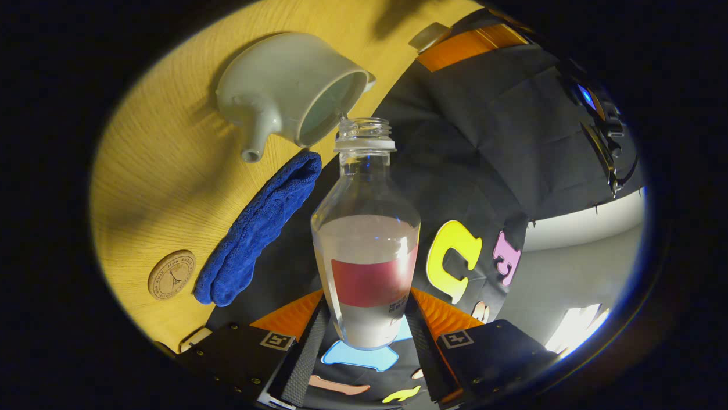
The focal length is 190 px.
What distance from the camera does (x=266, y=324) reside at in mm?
71

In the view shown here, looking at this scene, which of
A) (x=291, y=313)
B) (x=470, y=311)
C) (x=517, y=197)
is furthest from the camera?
(x=517, y=197)

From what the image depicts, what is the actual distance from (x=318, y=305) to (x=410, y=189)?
0.592 metres

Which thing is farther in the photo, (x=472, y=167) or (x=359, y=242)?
(x=472, y=167)

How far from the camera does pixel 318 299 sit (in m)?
0.112

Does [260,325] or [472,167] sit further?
[472,167]

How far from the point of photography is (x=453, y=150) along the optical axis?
67.3cm

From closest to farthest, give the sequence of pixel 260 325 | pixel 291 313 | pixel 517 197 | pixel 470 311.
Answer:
1. pixel 260 325
2. pixel 291 313
3. pixel 470 311
4. pixel 517 197

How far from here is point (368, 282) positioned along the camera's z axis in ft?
0.256

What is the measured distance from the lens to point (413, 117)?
2.080 ft

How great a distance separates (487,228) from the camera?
732mm

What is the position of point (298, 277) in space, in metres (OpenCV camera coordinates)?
(-0.165, 0.203, 0.408)

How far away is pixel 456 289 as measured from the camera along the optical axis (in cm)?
56.4

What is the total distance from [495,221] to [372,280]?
0.952 m

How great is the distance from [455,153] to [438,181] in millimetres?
165

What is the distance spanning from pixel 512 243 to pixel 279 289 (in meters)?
1.186

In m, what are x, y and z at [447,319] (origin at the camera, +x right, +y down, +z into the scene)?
(0.047, 0.073, 0.077)

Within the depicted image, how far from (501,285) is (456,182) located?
70.8 centimetres

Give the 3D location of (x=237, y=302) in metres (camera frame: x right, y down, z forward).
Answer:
(-0.323, 0.276, 0.323)

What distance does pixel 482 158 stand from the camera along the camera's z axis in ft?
2.242

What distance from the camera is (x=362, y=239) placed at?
0.073m

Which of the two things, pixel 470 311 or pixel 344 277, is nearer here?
pixel 344 277

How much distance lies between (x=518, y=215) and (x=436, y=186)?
620mm
